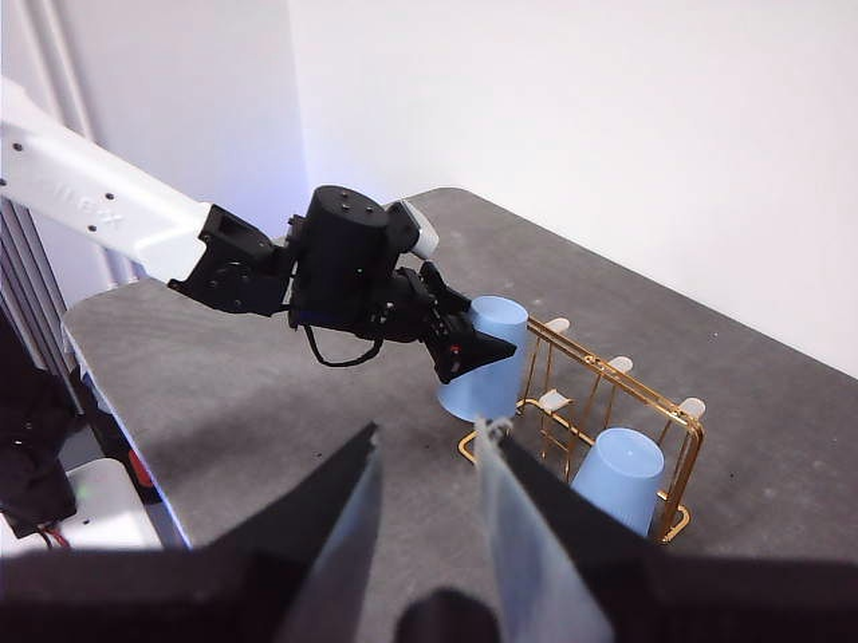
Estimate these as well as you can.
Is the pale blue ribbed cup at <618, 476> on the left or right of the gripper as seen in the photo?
right
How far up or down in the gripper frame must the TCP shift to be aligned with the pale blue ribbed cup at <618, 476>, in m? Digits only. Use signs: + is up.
-0.219
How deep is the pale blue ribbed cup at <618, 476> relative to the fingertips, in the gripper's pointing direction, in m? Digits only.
0.300
